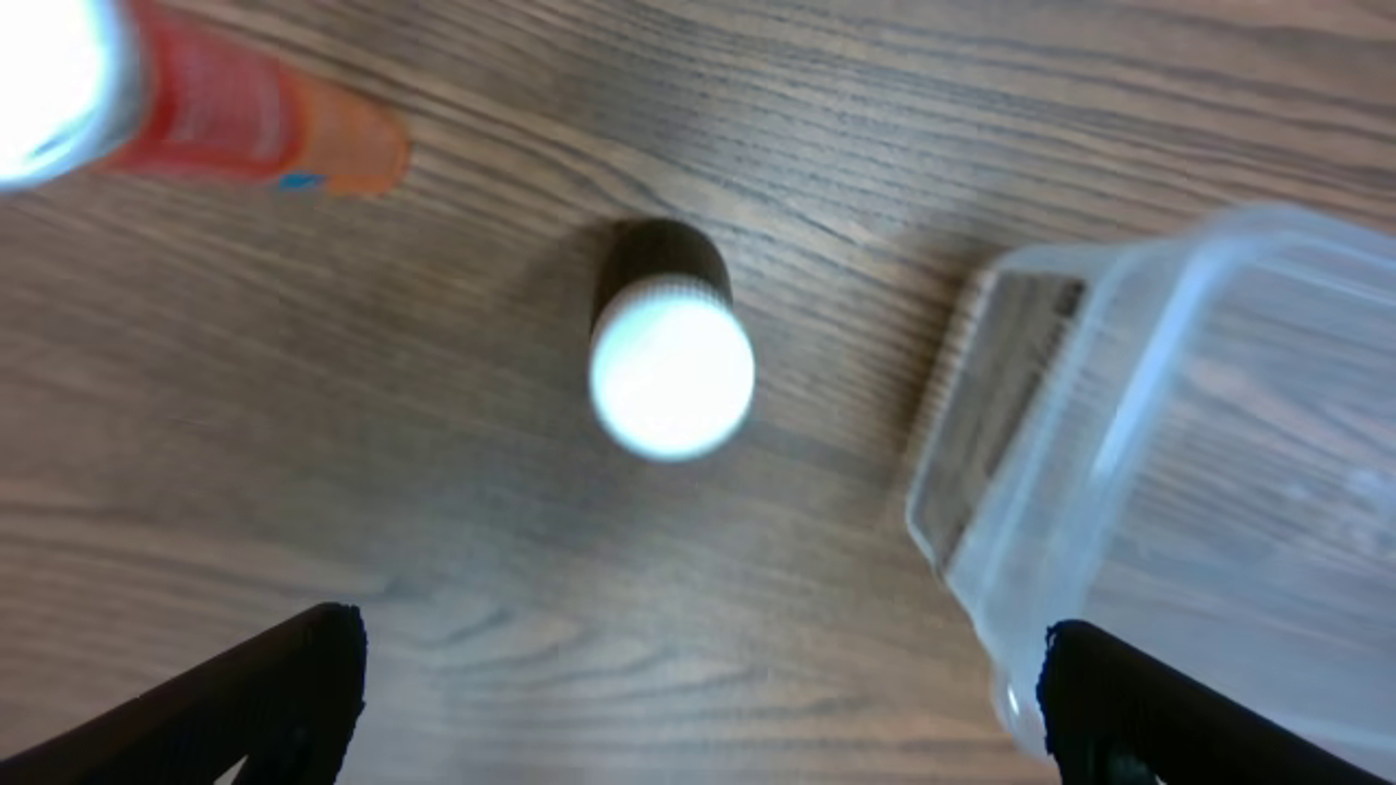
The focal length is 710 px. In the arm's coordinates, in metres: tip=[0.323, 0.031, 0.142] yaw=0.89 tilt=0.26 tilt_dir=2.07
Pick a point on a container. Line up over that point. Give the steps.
Container: pixel (1157, 469)
Spot straight below the gripper: (653, 403)
Error right in the image: about 0.187 m
Error up in the image: about -0.027 m
Image right, in the arm's axes = (cos(yaw), sin(yaw)) = (cos(0.89), sin(0.89)) = (0.629, 0.777)
Image up, in the arm's axes = (-sin(yaw), cos(yaw)) = (-0.777, 0.629)
Move = error right * image right + error up * image up = 0.187 * (0.629, 0.777) + (-0.027) * (-0.777, 0.629) = (0.139, 0.128) m
Goal = tip + move = (0.323, 0.031) + (0.139, 0.128) = (0.462, 0.159) m
Length of the move = sqrt(0.139^2 + 0.128^2) = 0.189 m
Lined up before moving (within 0.02 m)? 0.189 >= 0.02, so no
